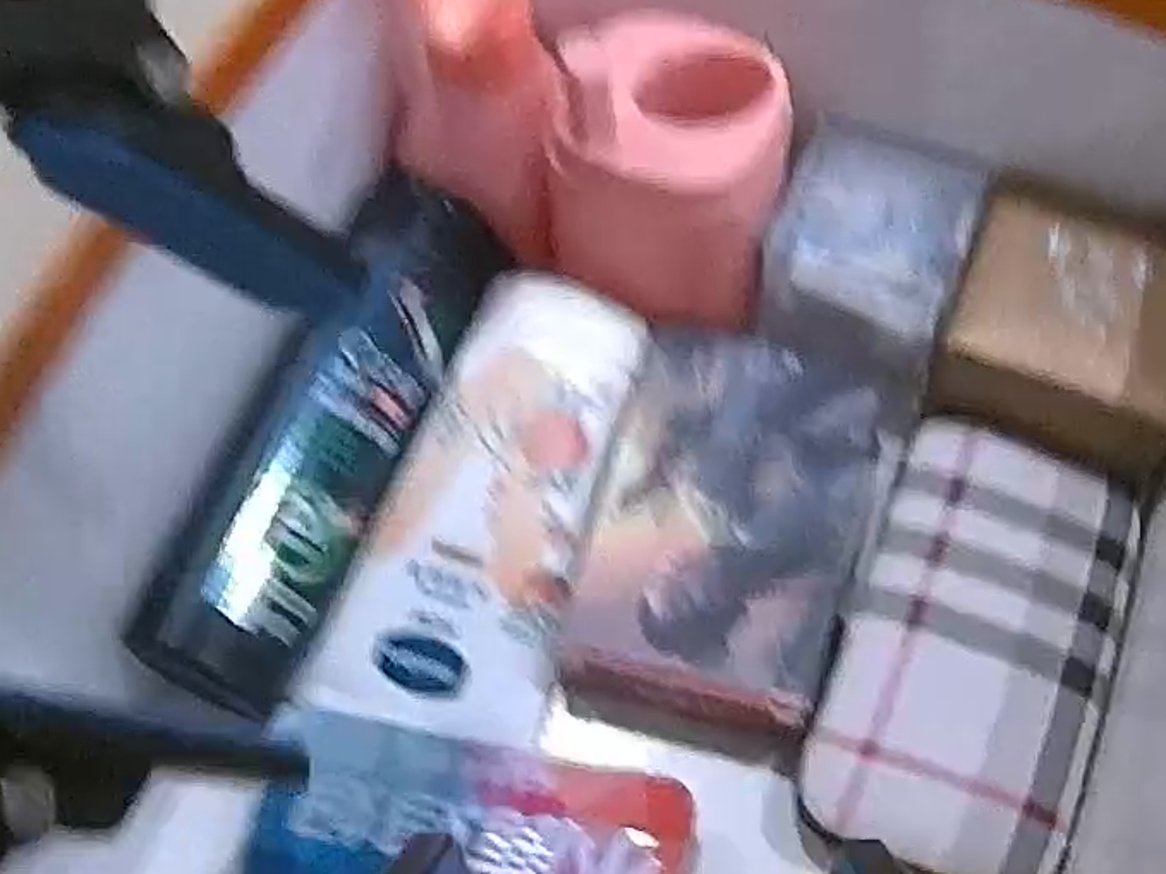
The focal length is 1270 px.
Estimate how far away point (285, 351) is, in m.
0.285
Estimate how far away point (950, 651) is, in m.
0.258
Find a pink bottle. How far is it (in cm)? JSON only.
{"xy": [668, 151], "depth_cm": 25.2}
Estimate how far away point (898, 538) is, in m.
0.269
